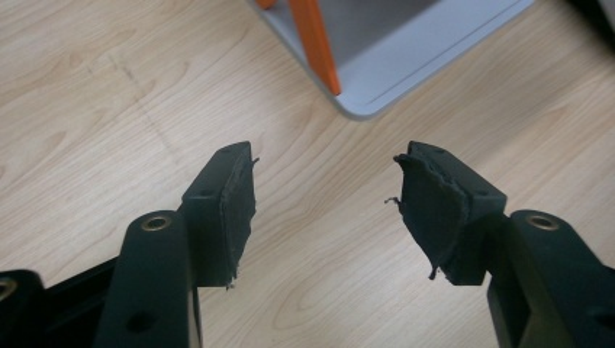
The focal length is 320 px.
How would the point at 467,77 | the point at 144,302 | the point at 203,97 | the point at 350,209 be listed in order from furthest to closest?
the point at 467,77 → the point at 203,97 → the point at 350,209 → the point at 144,302

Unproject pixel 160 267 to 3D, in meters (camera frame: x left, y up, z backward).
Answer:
(0.029, -0.018, -0.061)

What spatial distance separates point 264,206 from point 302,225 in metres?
0.03

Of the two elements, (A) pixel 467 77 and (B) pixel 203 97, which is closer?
(B) pixel 203 97

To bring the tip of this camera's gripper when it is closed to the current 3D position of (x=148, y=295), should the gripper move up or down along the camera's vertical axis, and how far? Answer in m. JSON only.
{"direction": "down", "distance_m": 0.026}

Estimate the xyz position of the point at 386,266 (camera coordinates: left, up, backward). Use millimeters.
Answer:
(-61, -71, -242)

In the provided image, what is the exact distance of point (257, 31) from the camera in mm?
295

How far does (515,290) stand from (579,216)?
267mm

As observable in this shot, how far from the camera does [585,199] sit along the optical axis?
266 millimetres

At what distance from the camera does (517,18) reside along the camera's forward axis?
315 millimetres

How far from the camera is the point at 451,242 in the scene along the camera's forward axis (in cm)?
8.2

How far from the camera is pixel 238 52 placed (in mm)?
287

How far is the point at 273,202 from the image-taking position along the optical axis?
251 mm

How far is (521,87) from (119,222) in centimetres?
36.8

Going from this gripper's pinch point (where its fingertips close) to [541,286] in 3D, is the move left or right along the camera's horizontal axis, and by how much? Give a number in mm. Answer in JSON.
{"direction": "right", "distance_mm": 37}

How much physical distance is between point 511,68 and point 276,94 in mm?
225

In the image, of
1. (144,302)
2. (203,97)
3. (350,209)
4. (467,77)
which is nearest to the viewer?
(144,302)

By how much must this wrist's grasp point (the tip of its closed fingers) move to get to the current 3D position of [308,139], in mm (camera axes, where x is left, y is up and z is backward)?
(4, 24, -160)

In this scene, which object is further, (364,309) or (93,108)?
(93,108)

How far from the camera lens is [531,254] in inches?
2.41

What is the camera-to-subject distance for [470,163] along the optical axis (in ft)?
0.88

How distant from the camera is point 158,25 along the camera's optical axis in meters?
0.29

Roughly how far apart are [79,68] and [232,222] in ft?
0.92

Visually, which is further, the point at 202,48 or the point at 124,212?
the point at 202,48

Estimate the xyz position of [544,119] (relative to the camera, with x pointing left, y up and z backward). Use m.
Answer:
(-0.216, 0.050, -0.285)

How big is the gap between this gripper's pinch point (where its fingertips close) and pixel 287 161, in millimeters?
155

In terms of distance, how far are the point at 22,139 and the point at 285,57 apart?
0.747 ft
